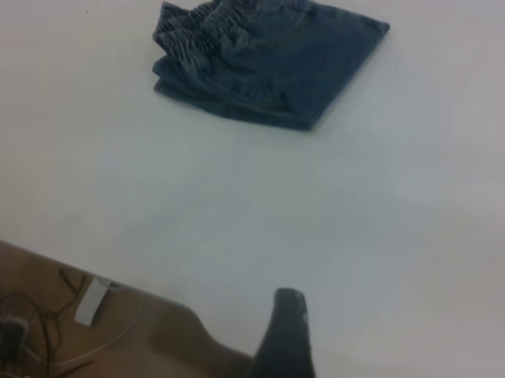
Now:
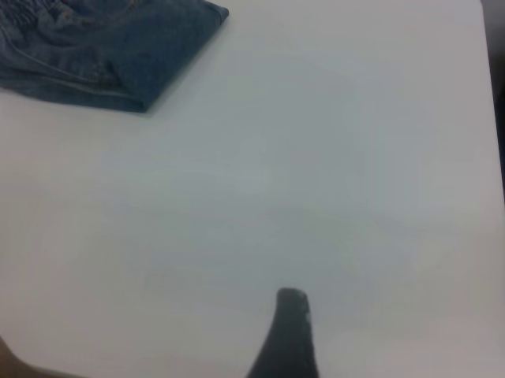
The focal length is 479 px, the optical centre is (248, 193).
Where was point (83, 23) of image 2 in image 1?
[256, 46]
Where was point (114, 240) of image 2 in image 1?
[283, 248]
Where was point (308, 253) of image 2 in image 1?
[457, 277]
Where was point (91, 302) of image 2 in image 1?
[266, 298]
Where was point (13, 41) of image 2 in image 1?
[202, 69]
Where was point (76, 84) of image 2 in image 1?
[252, 107]
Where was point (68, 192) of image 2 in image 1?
[246, 202]
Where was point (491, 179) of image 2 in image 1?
out of view
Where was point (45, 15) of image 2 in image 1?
[226, 40]
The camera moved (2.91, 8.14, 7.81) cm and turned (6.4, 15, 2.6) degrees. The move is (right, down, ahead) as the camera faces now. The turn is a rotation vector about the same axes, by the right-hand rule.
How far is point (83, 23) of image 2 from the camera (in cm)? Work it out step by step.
Same point in image 1: (256, 46)
Lens distortion: small
With the camera's turn undone = (256, 46) rotated by (-6.4, -15, -2.6) degrees = (124, 102)
Disparity in y = 102 - 23 = 79 px
Pixels from centre = 102 - 193 = -91 px
Depth = (focal length * move down - pixels from centre * move ahead) / disparity = (479 * 8.14 - (-91) * 7.81) / 79 = (3899.06 - (-710.71)) / 79 = 4609.77 / 79 = 58.4 cm
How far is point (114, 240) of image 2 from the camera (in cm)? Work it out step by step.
Same point in image 1: (283, 248)
Lens distortion: small
With the camera's turn undone = (283, 248) rotated by (-6.4, -15, -2.6) degrees = (160, 306)
Disparity in y = 306 - 240 = 66 px
Pixels from centre = 306 - 193 = 113 px
Depth = (focal length * move down - pixels from centre * move ahead) / disparity = (479 * 8.14 - 113 * 7.81) / 66 = (3899.06 - 882.53) / 66 = 3016.53 / 66 = 45.7 cm
